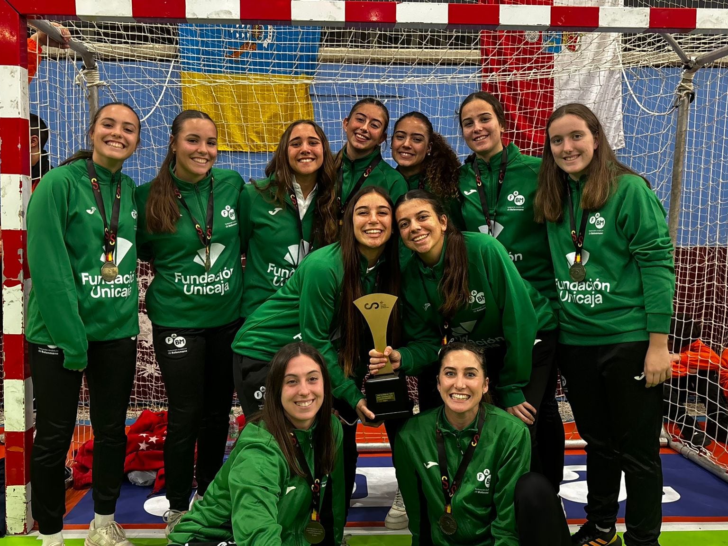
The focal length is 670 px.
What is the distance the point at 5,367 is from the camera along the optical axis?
2985 millimetres

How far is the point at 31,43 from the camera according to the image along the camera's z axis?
3359 millimetres

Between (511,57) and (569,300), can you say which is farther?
(511,57)

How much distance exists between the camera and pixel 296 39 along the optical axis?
186 inches

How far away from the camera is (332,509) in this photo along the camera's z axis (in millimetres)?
2421

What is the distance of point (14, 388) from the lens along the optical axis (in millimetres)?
2975

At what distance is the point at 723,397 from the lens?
439 centimetres

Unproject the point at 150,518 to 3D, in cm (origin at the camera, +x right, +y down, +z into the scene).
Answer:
(-102, 117, 320)

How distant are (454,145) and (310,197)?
250 centimetres

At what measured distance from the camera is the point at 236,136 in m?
4.94

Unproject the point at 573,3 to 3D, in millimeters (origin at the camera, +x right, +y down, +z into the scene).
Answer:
(1422, -1833, 4531)

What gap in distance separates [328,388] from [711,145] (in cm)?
410

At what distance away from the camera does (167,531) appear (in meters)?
2.98

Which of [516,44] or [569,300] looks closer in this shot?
[569,300]

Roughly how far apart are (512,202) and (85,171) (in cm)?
176

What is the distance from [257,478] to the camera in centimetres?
214

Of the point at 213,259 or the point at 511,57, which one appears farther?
the point at 511,57

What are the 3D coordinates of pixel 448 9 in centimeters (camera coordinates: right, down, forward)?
(37, -116, 296)

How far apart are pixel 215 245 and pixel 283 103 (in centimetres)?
231

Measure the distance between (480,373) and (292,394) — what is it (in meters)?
0.68

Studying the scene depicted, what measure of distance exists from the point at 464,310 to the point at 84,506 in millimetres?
2184
